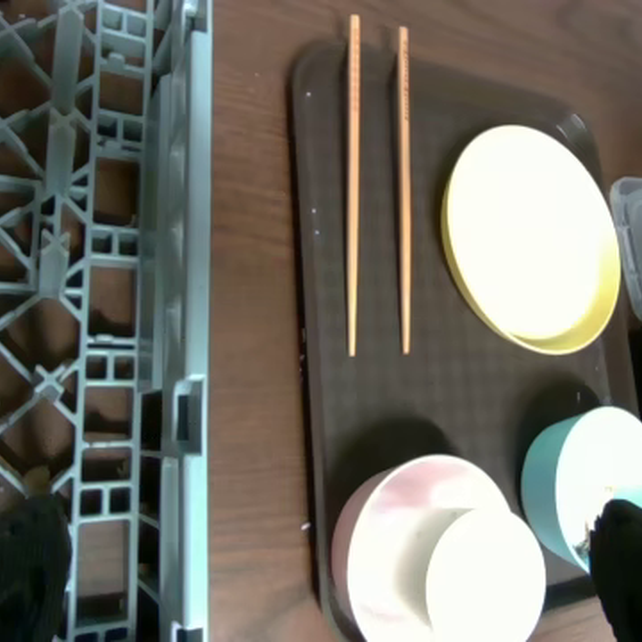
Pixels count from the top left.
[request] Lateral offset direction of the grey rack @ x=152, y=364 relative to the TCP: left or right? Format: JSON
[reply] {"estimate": "left"}
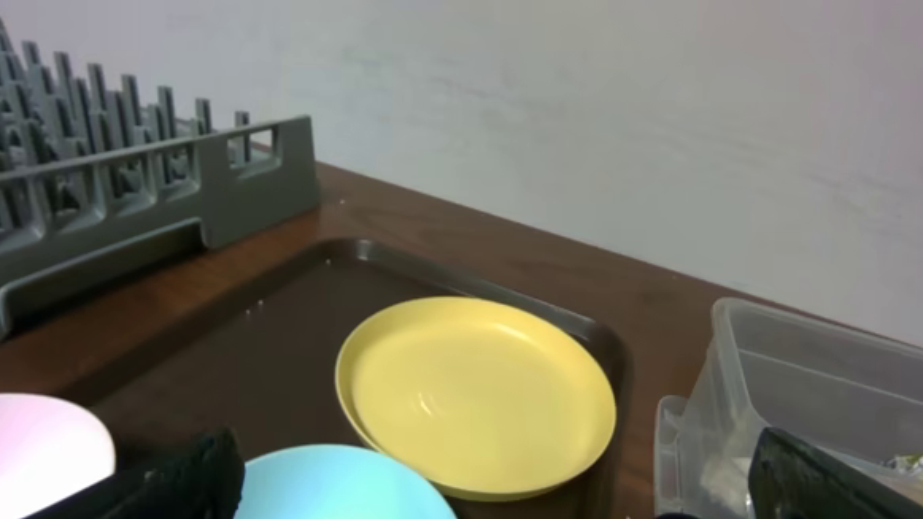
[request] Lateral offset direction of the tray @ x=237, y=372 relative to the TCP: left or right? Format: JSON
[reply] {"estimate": "left"}
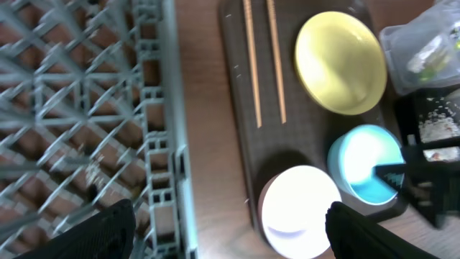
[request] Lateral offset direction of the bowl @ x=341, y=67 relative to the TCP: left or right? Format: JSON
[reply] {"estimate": "right"}
